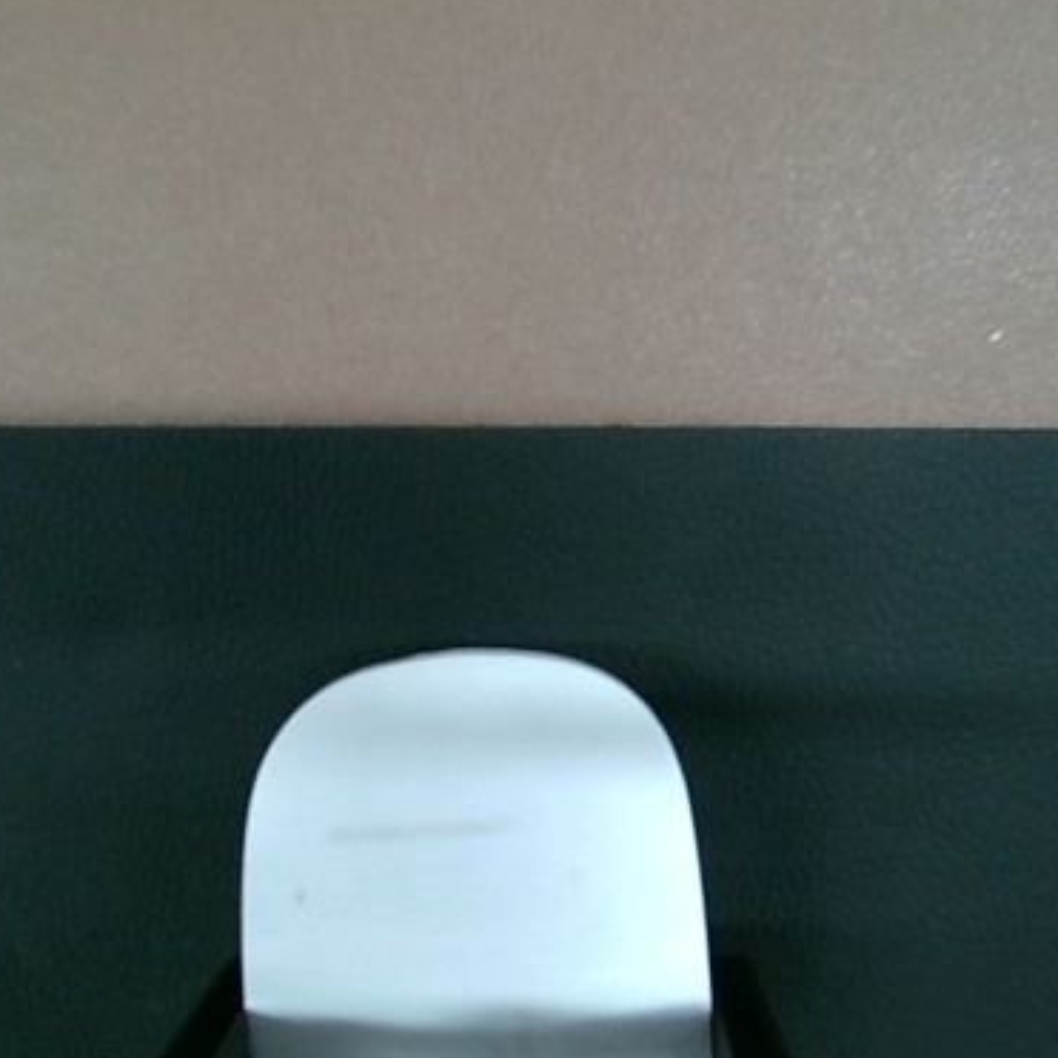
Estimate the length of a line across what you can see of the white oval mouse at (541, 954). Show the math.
Real span ≈ 6.0 cm
Edges: (243, 962), (705, 951)
Span in pixels = √((705 - 243)² + (962 - 951)²) = 462 px
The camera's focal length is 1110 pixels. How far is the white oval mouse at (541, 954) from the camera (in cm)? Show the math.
Depth = focal length · real span / span in pixels = 1110 · 6.0 / 462 = 14.4 cm
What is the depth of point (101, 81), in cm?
14.4
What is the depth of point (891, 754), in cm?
16.0
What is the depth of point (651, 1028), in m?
0.145
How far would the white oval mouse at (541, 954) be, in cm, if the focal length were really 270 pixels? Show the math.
Depth = focal length · real span / span in pixels = 270 · 6.0 / 462 = 3.5 cm
